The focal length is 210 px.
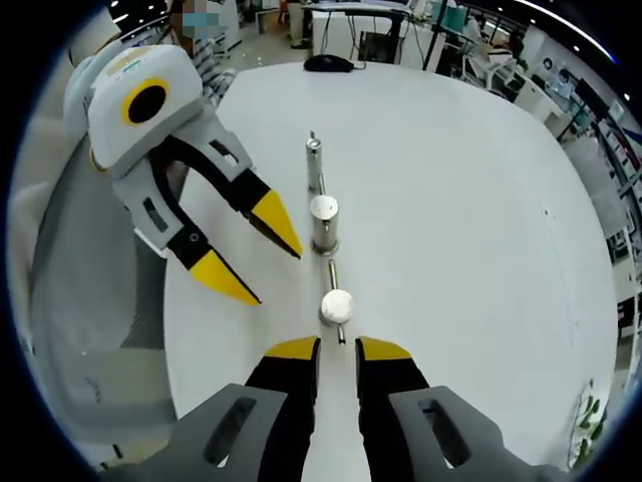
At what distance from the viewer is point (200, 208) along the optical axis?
21.1 cm

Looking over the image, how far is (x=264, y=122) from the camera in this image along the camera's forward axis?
0.271 metres

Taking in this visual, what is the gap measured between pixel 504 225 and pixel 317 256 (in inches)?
9.87

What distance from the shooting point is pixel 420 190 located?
0.229m

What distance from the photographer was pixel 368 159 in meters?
0.243

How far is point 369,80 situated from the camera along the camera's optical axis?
0.340 m

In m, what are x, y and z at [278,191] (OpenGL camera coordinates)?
(-0.058, 0.058, -0.221)

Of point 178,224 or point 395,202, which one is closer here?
point 178,224

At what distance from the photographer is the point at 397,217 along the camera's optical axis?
0.213 m

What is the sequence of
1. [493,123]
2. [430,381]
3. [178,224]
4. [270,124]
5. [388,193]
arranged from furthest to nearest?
[493,123], [270,124], [388,193], [430,381], [178,224]

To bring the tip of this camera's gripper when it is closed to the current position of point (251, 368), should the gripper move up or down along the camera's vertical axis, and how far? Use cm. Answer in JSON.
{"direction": "down", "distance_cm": 4.5}

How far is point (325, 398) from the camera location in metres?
0.146

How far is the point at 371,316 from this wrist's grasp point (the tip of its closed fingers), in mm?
58

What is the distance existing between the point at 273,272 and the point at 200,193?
143mm

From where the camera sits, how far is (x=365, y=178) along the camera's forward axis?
231mm

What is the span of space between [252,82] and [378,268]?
1.480 ft

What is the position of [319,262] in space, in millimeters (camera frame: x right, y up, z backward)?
(-11, -16, -192)

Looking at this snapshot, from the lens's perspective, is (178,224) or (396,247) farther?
(396,247)

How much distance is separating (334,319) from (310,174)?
0.140m

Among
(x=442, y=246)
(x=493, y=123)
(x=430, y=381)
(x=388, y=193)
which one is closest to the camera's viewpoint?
(x=430, y=381)

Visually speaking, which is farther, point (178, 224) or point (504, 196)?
point (504, 196)

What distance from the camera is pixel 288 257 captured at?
19.3 centimetres

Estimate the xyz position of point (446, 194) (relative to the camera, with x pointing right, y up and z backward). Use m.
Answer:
(0.142, 0.063, -0.230)

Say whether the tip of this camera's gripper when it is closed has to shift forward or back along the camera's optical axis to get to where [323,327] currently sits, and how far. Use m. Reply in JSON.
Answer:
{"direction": "forward", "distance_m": 0.045}

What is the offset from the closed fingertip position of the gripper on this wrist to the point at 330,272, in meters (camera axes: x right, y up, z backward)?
(-0.005, 0.038, -0.058)

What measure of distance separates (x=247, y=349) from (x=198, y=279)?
0.090 m

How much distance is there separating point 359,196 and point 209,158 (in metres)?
0.154
